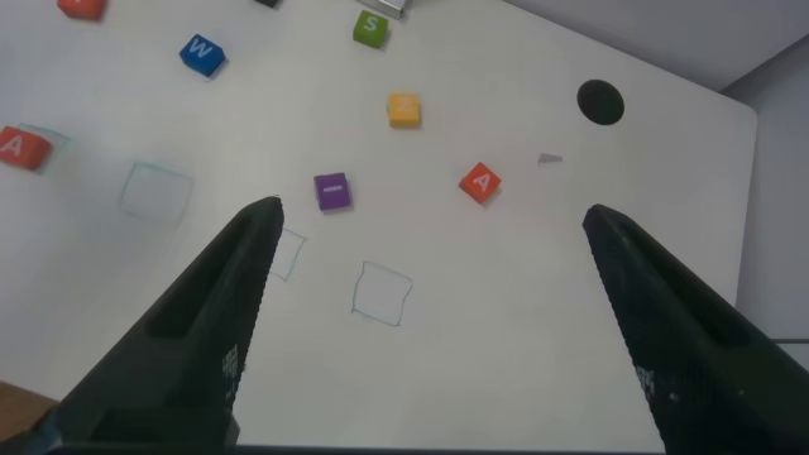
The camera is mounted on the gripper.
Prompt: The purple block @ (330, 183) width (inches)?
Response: 1.2 in

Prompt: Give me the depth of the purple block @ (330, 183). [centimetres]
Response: 38.8 cm

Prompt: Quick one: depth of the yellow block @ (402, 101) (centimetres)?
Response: 41.9 cm

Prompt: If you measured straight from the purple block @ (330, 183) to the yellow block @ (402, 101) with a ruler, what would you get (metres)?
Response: 0.115 m

